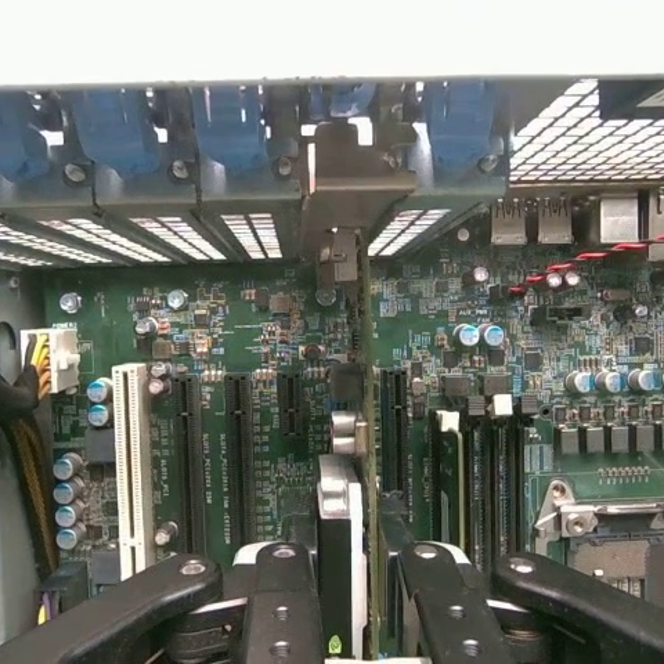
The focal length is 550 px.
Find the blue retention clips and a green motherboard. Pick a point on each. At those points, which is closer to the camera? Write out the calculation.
Blue retention clips: pixel (227, 133), depth ≈ 9.5 cm
Green motherboard: pixel (530, 346), depth ≈ 22.1 cm
Comparison: 9.5 < 22.1
Closer to the camera: blue retention clips
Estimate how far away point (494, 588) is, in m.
0.100
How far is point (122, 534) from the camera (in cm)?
20.3
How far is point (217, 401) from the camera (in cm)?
21.6
